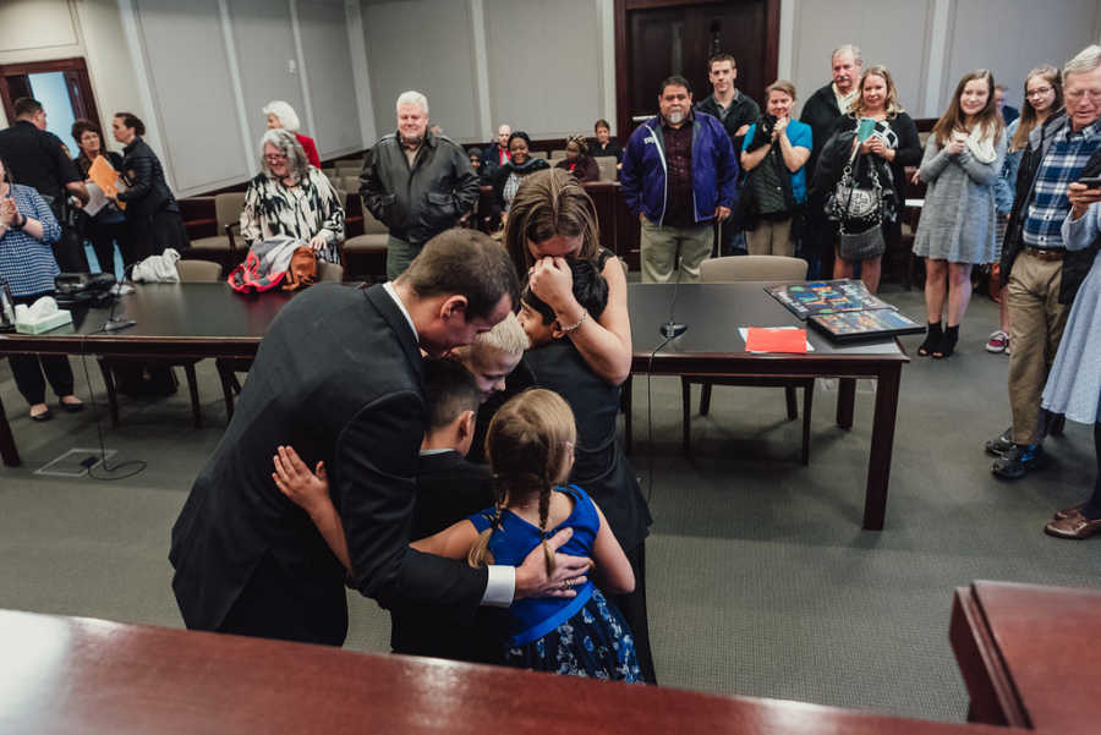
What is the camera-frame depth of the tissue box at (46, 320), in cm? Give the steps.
Opposite edges: (16, 330), (71, 316)
Real size parallel to the image plane ≈ 24.8 cm
Size in pixels = sqrt((71 - 16)^2 + (330 - 316)^2) = 57 px
Focal length ≈ 730 px
Distance from the camera = focal length * real size / size in pixels = 730 * 24.8 / 57 = 317.6 cm
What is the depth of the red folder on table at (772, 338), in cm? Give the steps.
Opposite edges: (744, 339), (807, 339)
Real size parallel to the image plane ≈ 21.6 cm
Size in pixels = 807 - 744 = 63 px
Distance from the camera = focal length * real size / size in pixels = 730 * 21.6 / 63 = 250.3 cm
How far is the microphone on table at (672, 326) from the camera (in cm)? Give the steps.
Opposite edges: (680, 249), (662, 336)
Real size parallel to the image plane ≈ 32.1 cm
Size in pixels = sqrt((680 - 662)^2 + (336 - 249)^2) = 89 px
Distance from the camera = focal length * real size / size in pixels = 730 * 32.1 / 89 = 263.3 cm
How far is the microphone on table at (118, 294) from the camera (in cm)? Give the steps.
Opposite edges: (123, 276), (107, 332)
Real size parallel to the image plane ≈ 24.9 cm
Size in pixels = sqrt((123 - 107)^2 + (332 - 276)^2) = 58 px
Distance from the camera = focal length * real size / size in pixels = 730 * 24.9 / 58 = 313.4 cm
